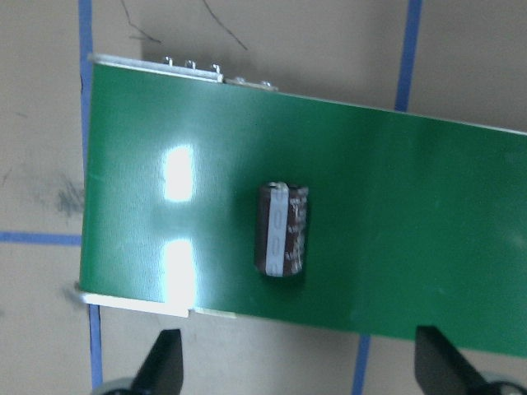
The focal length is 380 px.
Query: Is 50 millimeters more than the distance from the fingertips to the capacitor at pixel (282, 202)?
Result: No.
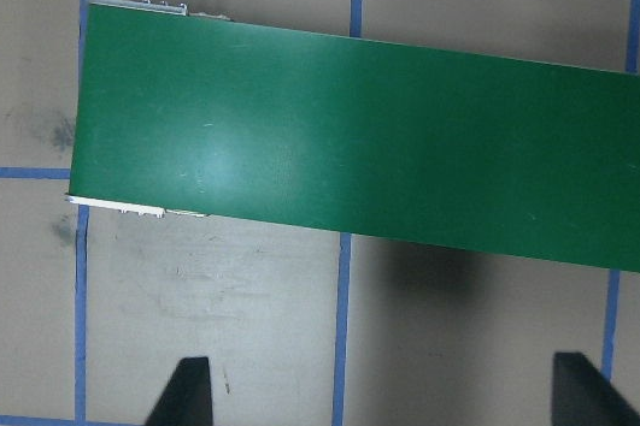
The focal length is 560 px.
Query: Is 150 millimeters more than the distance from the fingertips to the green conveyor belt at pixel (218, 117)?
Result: No.
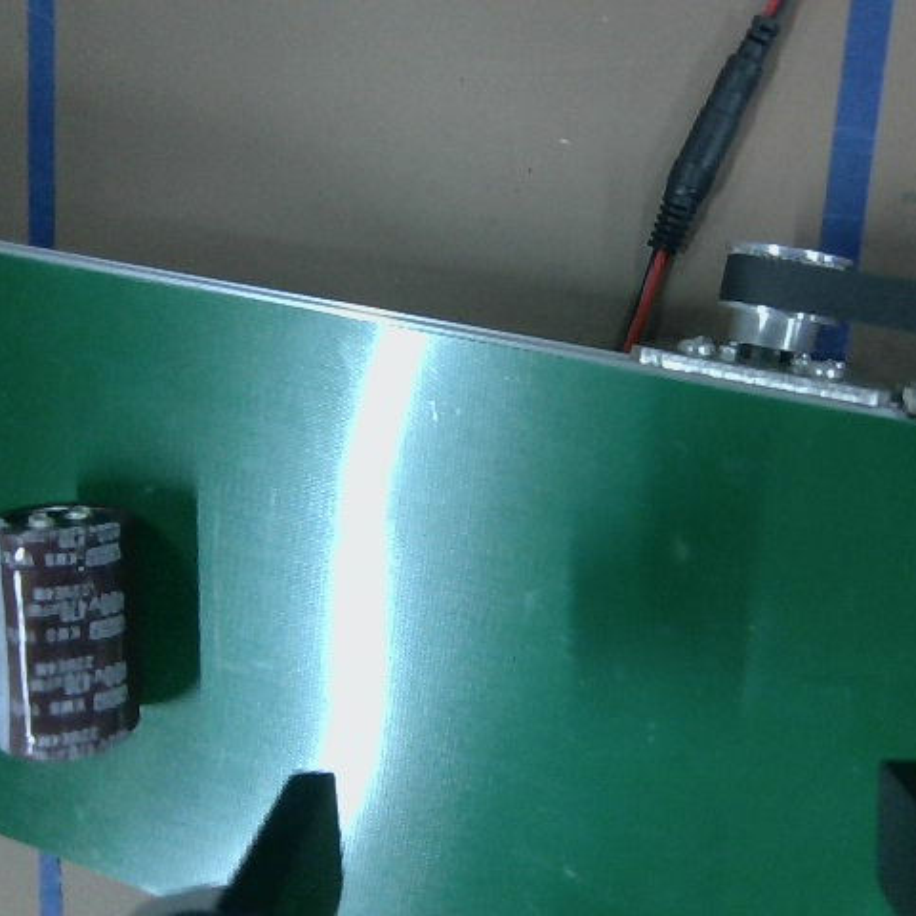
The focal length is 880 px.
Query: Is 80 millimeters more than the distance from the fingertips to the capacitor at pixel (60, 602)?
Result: No.
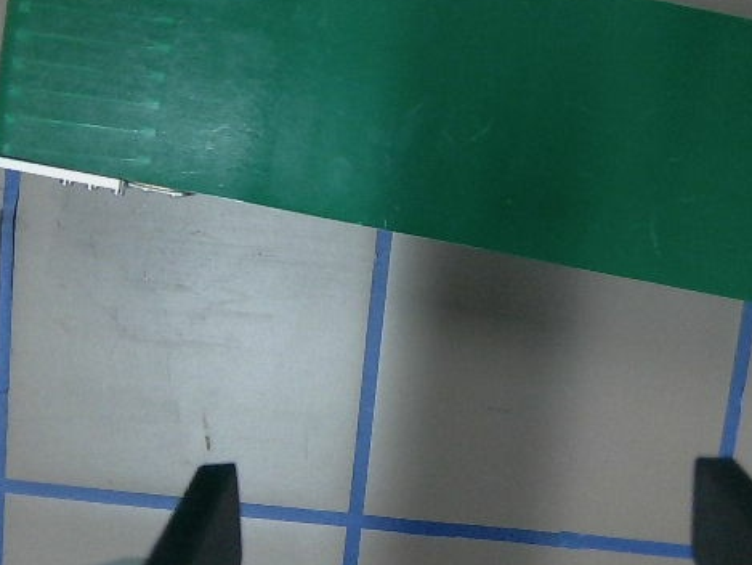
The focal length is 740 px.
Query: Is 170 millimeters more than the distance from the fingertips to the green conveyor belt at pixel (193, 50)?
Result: No.
